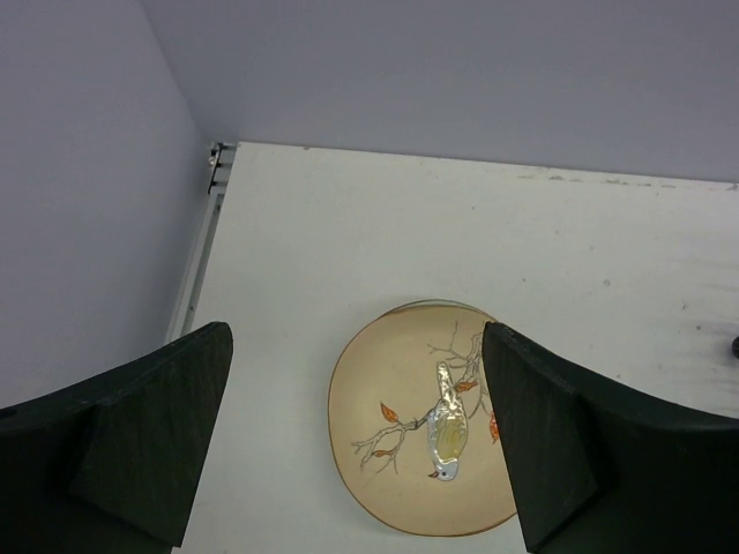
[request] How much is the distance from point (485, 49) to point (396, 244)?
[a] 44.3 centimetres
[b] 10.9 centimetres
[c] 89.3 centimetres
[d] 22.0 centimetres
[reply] [d]
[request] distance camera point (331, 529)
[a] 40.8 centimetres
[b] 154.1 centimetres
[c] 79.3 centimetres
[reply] [a]
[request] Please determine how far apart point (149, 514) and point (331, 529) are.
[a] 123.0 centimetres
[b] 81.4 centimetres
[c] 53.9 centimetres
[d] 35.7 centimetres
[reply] [d]
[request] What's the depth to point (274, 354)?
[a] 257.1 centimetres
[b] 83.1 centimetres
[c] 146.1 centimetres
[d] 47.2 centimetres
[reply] [d]
